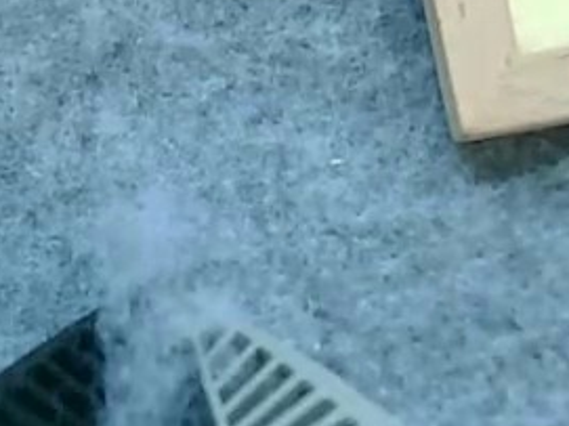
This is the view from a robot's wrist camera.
Q: What distance separates the spot at pixel (274, 30) from the camera?
A: 13 centimeters
Q: Depth reading at the spot at pixel (215, 229)?
A: 13 centimeters
Q: What's the depth of the spot at pixel (326, 15) in this frame?
A: 13 centimeters
Q: Less than 20 centimeters from the camera: is that where the spot at pixel (150, 347) is?
A: yep
Q: How much distance separates the camera from the spot at pixel (219, 353)?
A: 12 centimeters
Q: What's the camera depth reading for the spot at pixel (95, 78)?
A: 13 centimeters
